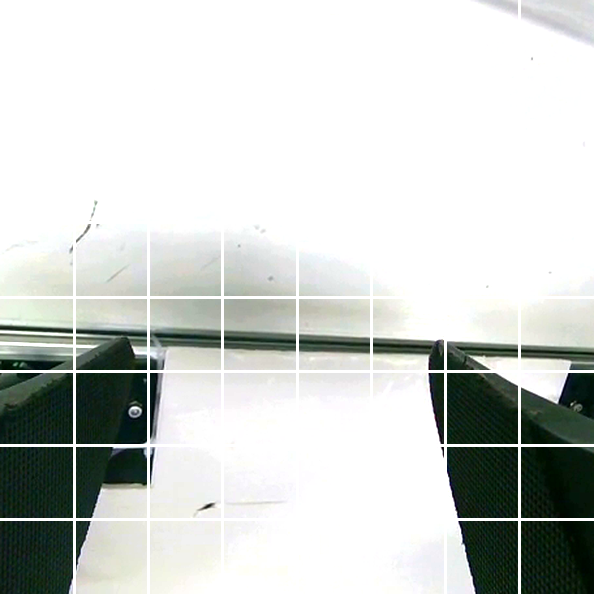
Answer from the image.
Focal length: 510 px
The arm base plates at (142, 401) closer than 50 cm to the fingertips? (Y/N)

Y

